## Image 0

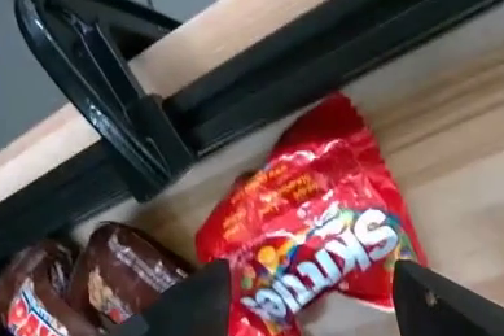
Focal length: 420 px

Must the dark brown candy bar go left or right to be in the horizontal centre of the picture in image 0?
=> right
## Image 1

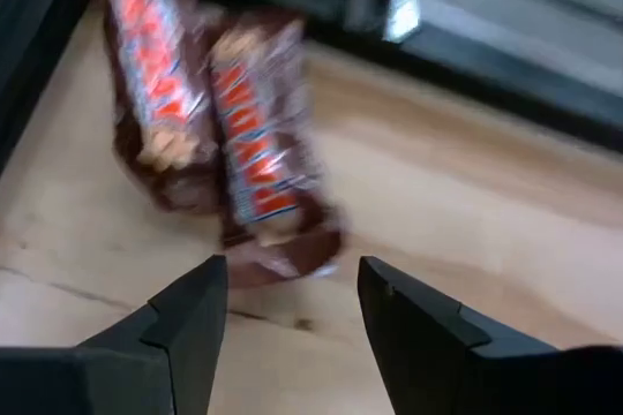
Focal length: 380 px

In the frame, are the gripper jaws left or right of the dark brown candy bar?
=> right
